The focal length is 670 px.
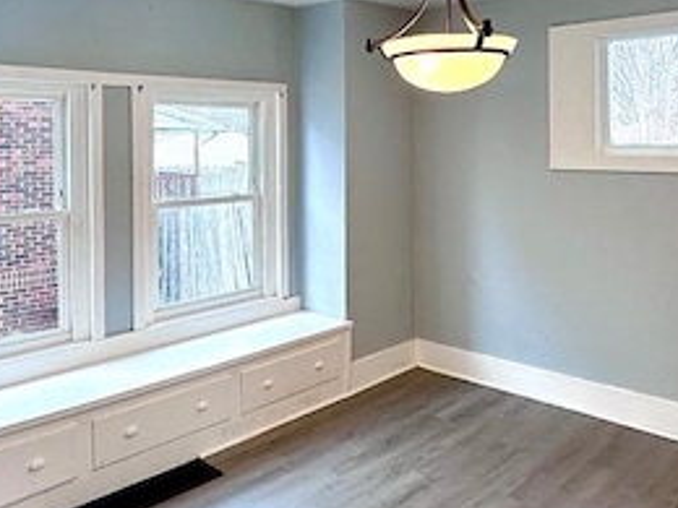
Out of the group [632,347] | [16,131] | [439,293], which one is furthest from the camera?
[439,293]

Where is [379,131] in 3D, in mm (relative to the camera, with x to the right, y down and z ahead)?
(267, -864, 4494)

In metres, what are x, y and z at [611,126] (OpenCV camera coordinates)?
(1.58, -0.77, 3.90)

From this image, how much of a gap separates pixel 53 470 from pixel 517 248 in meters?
2.88

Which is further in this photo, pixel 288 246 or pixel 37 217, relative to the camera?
pixel 288 246

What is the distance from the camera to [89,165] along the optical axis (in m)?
3.45

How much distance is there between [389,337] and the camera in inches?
189

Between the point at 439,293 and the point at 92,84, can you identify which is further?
the point at 439,293

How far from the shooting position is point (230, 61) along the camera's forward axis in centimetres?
400

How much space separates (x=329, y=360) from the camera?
14.2ft

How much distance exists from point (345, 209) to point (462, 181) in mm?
853

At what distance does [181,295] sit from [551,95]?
2540 mm

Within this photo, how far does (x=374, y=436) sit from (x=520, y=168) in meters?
1.84

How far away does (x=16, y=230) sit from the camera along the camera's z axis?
130 inches

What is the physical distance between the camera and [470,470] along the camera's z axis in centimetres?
356

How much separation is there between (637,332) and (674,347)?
20 cm

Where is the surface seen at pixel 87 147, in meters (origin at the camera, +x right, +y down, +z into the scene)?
(-1.32, -0.58, 3.43)

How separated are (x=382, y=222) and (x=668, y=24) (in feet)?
6.90

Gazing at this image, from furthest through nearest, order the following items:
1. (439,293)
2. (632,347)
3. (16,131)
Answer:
1. (439,293)
2. (632,347)
3. (16,131)

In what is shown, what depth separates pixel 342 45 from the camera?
13.6 ft

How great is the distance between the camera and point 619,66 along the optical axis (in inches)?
150

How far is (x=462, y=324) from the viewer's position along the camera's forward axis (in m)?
4.74

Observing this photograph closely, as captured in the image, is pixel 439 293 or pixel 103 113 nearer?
pixel 103 113
